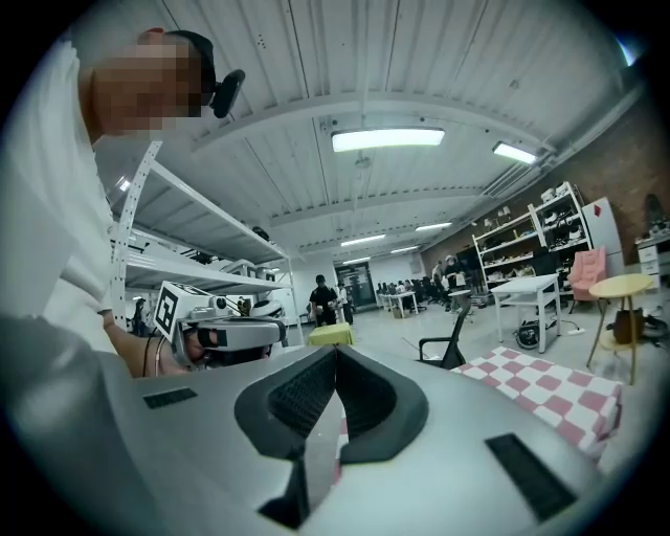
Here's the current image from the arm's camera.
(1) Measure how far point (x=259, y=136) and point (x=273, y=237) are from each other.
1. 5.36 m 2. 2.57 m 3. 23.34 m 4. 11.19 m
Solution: 2.
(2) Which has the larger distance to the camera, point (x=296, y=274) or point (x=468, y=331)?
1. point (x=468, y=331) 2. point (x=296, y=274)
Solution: 2.
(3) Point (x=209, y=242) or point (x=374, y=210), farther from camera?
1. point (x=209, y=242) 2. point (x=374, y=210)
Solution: 2.
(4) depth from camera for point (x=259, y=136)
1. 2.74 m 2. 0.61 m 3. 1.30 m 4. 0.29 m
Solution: 3.
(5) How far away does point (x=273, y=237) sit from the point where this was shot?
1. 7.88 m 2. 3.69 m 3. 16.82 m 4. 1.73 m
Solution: 2.
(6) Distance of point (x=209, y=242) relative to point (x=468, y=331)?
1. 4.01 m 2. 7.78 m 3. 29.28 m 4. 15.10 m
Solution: 1.
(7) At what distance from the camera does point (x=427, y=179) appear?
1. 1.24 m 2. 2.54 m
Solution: 2.
